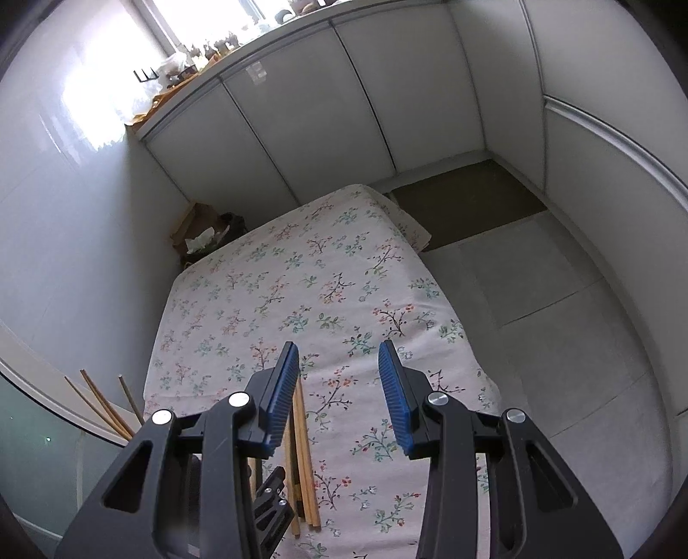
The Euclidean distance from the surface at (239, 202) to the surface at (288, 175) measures 234 mm.
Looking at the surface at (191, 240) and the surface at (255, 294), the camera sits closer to the surface at (255, 294).
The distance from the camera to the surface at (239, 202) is 975 mm.
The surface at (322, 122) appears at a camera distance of 777 mm.
